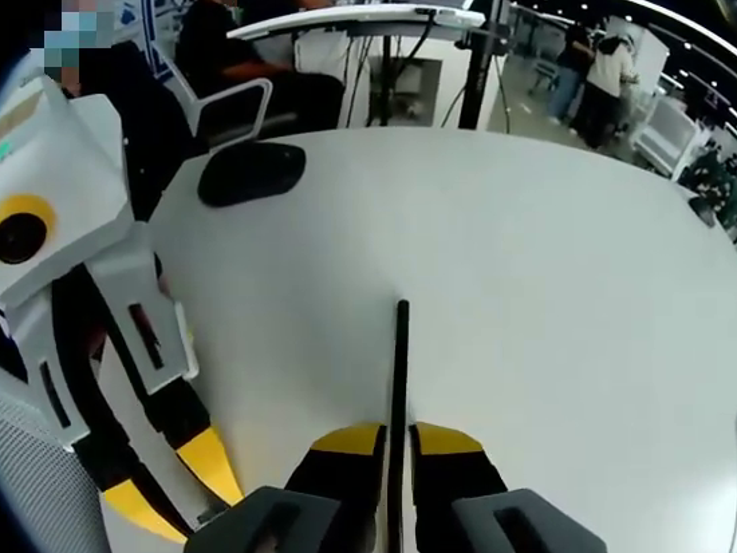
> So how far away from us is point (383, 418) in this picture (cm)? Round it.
About 12cm.
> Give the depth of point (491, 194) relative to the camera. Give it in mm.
About 223mm.
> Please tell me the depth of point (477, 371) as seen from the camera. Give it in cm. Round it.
About 14cm.
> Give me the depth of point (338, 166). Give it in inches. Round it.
About 10in.
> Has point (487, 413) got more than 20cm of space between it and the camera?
No.
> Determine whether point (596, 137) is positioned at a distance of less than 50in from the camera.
No.
